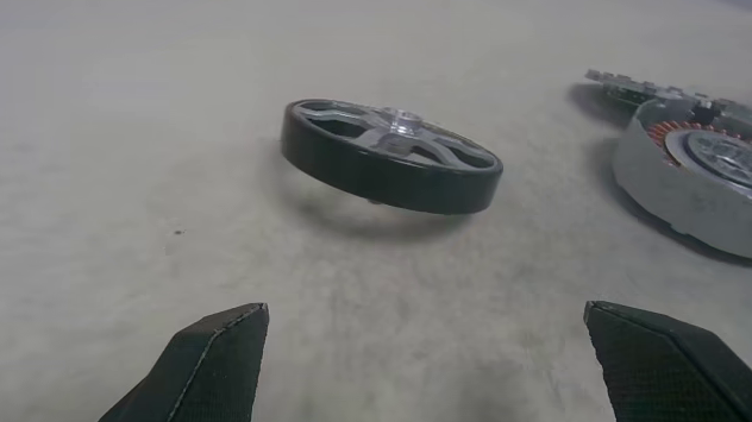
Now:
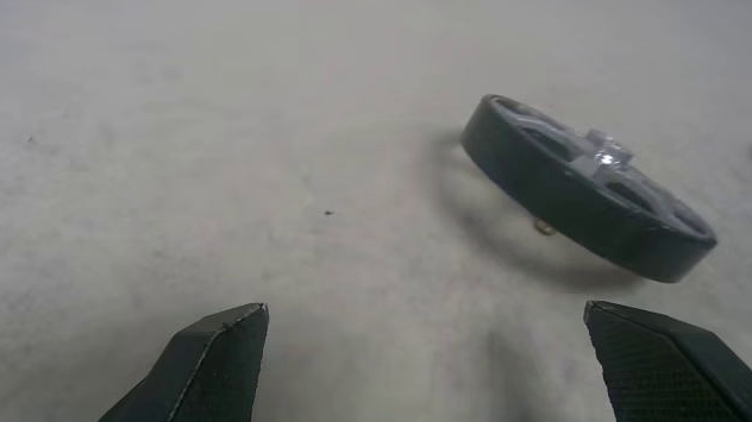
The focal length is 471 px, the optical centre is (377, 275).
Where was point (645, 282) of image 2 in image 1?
[469, 219]
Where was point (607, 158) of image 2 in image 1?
[401, 129]
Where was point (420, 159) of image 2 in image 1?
[261, 168]
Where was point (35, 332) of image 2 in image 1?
out of view
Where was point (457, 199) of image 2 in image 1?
[297, 193]
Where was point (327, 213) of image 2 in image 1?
[178, 233]
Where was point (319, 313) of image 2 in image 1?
[178, 315]
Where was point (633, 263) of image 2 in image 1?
[427, 206]
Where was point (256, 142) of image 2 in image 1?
[105, 189]
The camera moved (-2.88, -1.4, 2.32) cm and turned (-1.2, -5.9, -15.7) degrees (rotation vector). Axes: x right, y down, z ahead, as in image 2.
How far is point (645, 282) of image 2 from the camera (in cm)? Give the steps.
Same point in image 1: (469, 219)
Lens distortion: small
Corrected for the turn = (469, 219) rotated by (1.2, 5.9, 15.7) degrees = (534, 242)
Shift in x = 534 - 645 = -111 px
Pixels from centre = 534 - 377 = 157 px
Depth = (focal length * move right - pixels from centre * move ahead) / shift = (471 * (-2.88) - 157 * 2.32) / (-111) = (-1356.48 - 364.24) / (-111) = -1720.72 / (-111) = 15.5 cm
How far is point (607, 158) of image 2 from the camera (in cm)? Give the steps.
Same point in image 1: (401, 129)
Lens distortion: small
Corrected for the turn = (401, 129) rotated by (1.2, 5.9, 15.7) degrees = (491, 135)
Shift in x = 491 - 607 = -116 px
Pixels from centre = 491 - 377 = 114 px
Depth = (focal length * move right - pixels from centre * move ahead) / shift = (471 * (-2.88) - 114 * 2.32) / (-116) = (-1356.48 - 264.48) / (-116) = -1620.96 / (-116) = 14.0 cm
